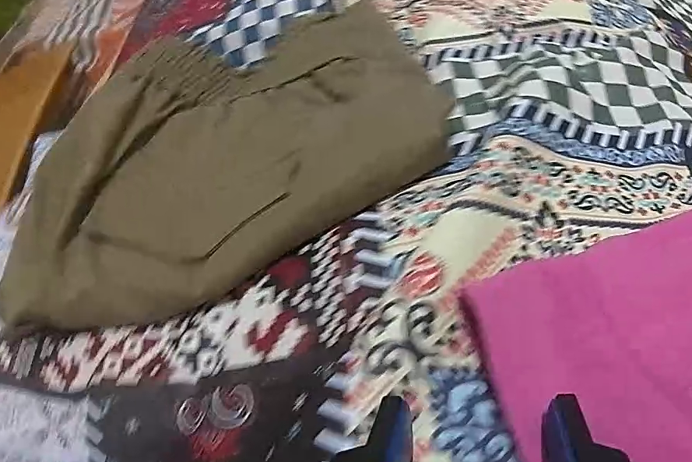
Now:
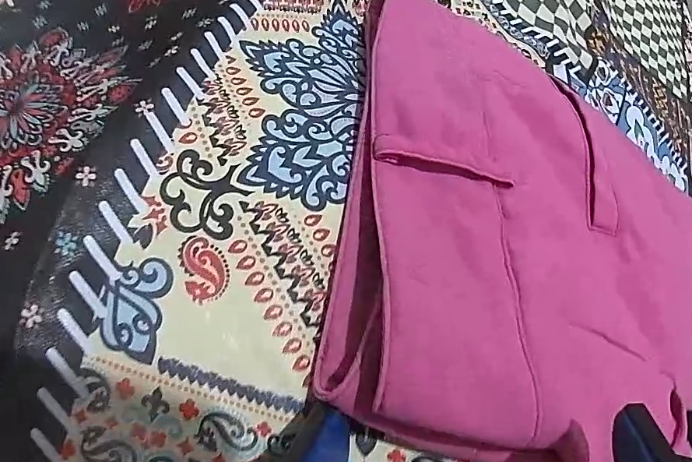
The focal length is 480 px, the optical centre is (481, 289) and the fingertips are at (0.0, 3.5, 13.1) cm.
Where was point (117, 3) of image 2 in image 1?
out of view
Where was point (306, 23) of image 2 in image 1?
[422, 428]
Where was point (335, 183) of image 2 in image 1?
out of view
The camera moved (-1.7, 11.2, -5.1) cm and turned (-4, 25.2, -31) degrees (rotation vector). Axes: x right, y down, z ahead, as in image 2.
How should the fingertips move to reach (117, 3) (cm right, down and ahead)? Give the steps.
Same point in image 1: out of view, so can't triangulate
Depth ≈ 14.1 cm
Right of the camera ≈ -16.7 cm
Down from the camera ≈ -13.1 cm
Offset = (right, down, depth) - fingertips = (-16.7, -13.1, 14.1) - (0.0, 3.5, 13.1) = (-16.7, -16.6, 1.0) cm
If I closed now, would that point be between the fingertips? no
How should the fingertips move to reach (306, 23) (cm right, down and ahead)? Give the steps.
Same point in image 1: (422, 428)
Lens distortion: too large to triangulate
Depth ≈ 15.8 cm
Right of the camera ≈ -6.9 cm
Down from the camera ≈ -10.4 cm
Offset = (right, down, depth) - fingertips = (-6.9, -10.4, 15.8) - (0.0, 3.5, 13.1) = (-6.9, -13.9, 2.7) cm
If I closed now, would that point be between the fingertips? no
